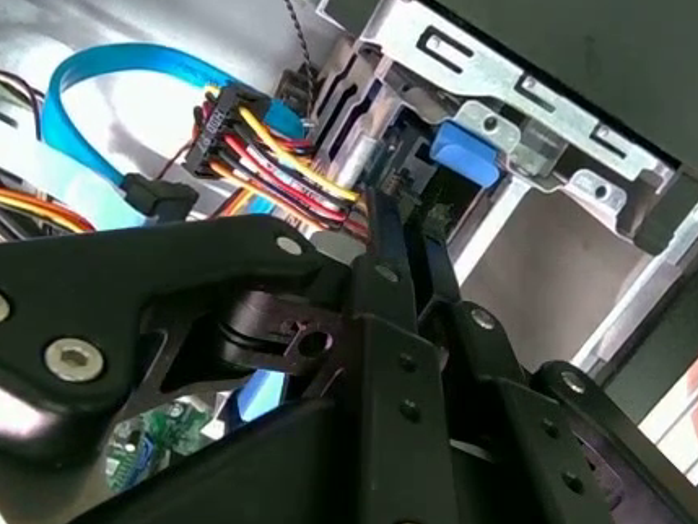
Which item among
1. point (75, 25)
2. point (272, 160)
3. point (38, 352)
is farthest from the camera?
point (75, 25)

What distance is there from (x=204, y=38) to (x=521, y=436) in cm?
25.0

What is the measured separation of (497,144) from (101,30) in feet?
0.670

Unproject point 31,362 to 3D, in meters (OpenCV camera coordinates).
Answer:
(-0.033, 0.010, 0.066)

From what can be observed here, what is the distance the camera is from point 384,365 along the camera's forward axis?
0.296 feet

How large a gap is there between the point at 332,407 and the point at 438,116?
90 millimetres

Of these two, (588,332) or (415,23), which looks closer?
(415,23)

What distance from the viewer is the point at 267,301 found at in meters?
0.106

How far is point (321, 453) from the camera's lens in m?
0.079

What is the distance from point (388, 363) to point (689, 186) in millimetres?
106

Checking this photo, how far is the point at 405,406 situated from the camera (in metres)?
0.085

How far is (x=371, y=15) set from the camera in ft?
0.433

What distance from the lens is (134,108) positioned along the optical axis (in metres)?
0.298

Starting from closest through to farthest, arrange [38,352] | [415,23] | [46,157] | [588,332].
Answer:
[38,352] → [46,157] → [415,23] → [588,332]

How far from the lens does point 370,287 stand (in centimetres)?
11.4

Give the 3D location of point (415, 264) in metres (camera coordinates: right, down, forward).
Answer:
(0.015, 0.001, 0.146)

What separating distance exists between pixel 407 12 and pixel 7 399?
105mm

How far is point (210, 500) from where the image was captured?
6.6cm

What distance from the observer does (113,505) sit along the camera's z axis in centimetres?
6.2

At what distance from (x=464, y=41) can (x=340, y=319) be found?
6.7 centimetres

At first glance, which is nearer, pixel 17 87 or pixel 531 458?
pixel 531 458

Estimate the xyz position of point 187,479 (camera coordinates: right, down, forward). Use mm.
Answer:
(-17, 23, 67)

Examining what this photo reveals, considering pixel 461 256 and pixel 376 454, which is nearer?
pixel 376 454
